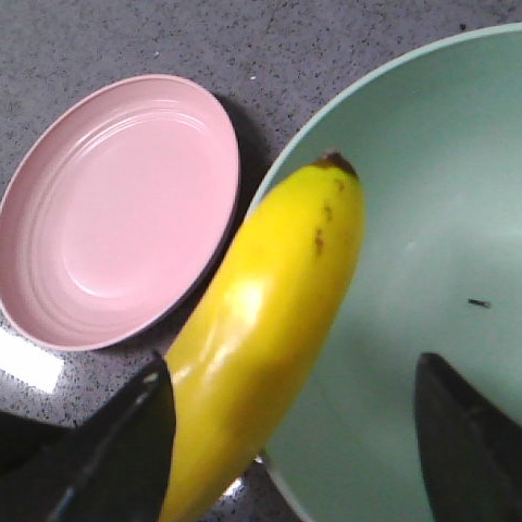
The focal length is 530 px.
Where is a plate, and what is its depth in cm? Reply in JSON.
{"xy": [116, 207], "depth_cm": 38.6}
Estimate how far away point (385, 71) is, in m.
0.221
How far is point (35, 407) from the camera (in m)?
0.348
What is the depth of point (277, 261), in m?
0.154
